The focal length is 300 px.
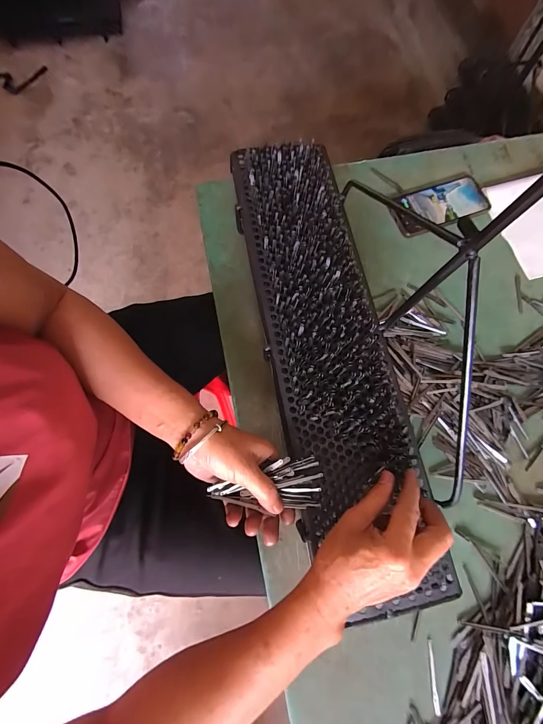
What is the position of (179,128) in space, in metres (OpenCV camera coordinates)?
(-0.424, -1.071, 1.387)

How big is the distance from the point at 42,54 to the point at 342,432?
2386 millimetres

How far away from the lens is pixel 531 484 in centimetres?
40.1

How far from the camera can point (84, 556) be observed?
33.9cm

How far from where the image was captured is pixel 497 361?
44.4 centimetres

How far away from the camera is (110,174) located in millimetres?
1323

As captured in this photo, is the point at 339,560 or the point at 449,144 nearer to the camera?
the point at 339,560

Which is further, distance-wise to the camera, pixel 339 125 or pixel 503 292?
pixel 339 125

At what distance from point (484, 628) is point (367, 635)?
135mm

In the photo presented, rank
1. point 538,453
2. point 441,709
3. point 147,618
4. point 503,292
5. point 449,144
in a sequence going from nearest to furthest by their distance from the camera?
point 441,709 → point 538,453 → point 503,292 → point 449,144 → point 147,618

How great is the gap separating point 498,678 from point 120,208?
1639 millimetres

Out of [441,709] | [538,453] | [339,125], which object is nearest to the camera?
[441,709]

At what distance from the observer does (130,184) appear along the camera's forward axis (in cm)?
129.2

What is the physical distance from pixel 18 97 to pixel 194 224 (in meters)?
1.227

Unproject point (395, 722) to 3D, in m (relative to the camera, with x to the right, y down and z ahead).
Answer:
(0.135, 0.392, 0.329)

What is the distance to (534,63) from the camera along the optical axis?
2.562 feet

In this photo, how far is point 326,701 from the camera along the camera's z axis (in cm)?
32.9

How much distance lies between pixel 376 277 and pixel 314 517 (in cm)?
35.7

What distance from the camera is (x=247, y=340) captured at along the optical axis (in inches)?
17.23

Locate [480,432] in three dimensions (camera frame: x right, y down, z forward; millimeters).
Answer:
(279, 95, 403)

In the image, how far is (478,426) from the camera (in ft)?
1.328

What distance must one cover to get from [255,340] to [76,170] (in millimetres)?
1485

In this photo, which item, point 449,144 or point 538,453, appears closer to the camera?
point 538,453
